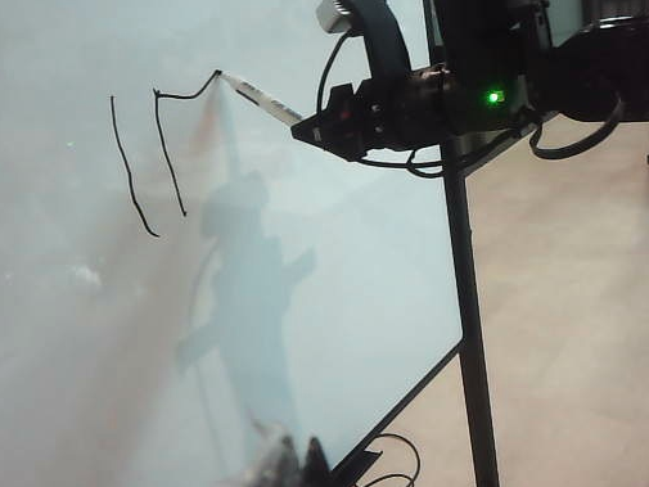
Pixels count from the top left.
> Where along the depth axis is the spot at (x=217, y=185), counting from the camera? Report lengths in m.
Roughly 0.583 metres.
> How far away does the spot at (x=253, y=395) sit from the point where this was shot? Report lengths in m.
Depth: 0.656 metres.
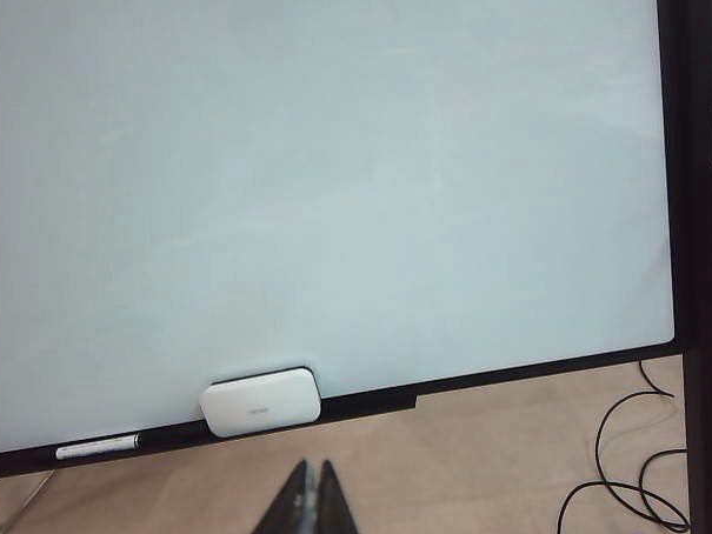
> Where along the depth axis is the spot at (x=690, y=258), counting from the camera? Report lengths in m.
Roughly 0.512 metres.
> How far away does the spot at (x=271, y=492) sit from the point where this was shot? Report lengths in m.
Depth: 1.544 metres.
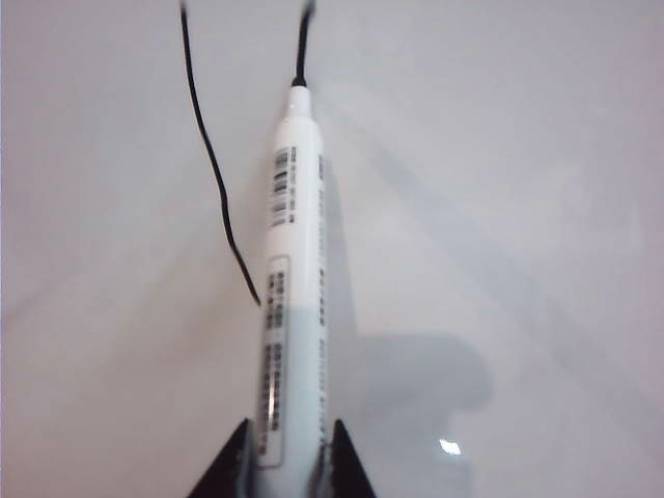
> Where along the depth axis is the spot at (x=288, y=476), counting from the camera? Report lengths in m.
Roughly 0.085 metres.
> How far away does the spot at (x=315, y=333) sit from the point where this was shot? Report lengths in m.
Depth: 0.111 metres.
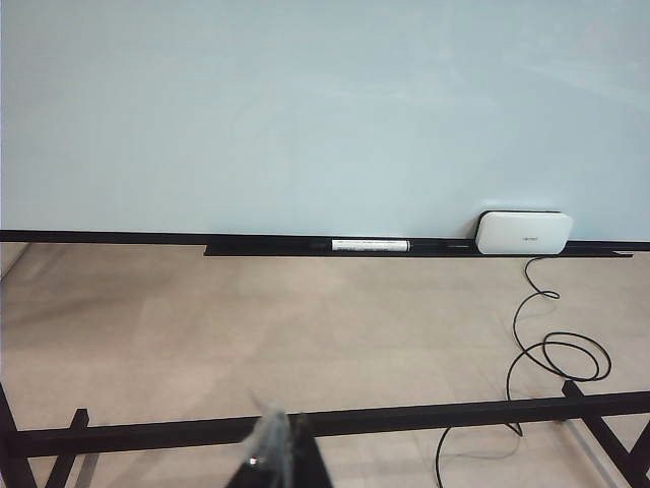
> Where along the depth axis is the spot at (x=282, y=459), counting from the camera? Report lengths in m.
Roughly 0.089 metres.
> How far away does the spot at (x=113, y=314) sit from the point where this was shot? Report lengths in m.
Depth: 1.549 metres.
